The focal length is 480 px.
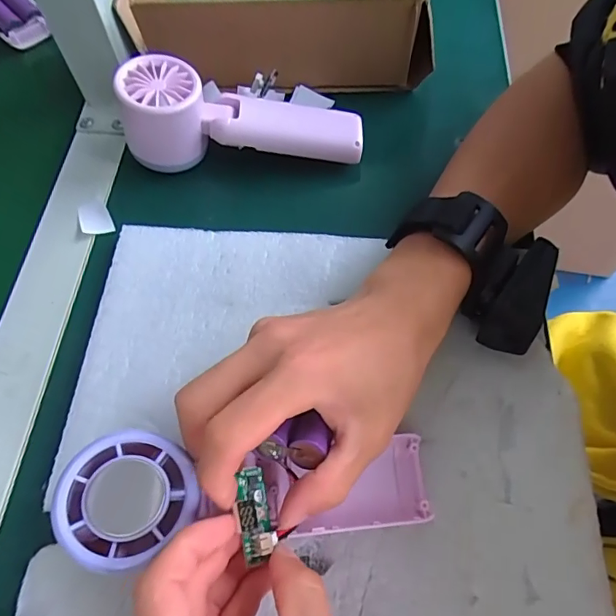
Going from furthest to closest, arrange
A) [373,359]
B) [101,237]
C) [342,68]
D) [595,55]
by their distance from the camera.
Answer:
[342,68], [101,237], [595,55], [373,359]

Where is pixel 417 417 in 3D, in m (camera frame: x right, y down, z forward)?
(0.061, 0.061, 0.266)

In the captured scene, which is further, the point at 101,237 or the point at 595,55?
the point at 101,237

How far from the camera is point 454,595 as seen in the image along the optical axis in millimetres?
224

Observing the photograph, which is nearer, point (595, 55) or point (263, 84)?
point (595, 55)

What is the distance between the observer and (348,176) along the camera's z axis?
0.365 meters

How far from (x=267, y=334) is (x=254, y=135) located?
0.595 ft

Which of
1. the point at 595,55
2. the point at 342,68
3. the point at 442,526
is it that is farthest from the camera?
the point at 342,68

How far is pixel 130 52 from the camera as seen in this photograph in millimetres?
370

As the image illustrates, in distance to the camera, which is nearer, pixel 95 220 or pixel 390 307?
pixel 390 307

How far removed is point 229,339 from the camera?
28.9 centimetres

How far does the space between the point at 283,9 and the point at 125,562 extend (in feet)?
1.125

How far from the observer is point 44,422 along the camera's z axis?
27.8 cm

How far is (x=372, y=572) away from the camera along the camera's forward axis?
0.230 m

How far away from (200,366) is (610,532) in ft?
1.055

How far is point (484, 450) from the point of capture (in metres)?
0.255

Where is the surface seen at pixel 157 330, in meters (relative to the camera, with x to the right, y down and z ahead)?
(-0.090, 0.014, 0.295)

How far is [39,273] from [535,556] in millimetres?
335

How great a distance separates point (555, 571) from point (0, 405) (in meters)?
0.311

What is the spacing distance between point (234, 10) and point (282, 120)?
2.96 inches

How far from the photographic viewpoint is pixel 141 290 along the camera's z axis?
0.308 meters

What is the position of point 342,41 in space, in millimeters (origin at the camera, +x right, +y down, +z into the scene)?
(26, -194, 363)

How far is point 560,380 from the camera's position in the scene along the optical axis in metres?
0.271
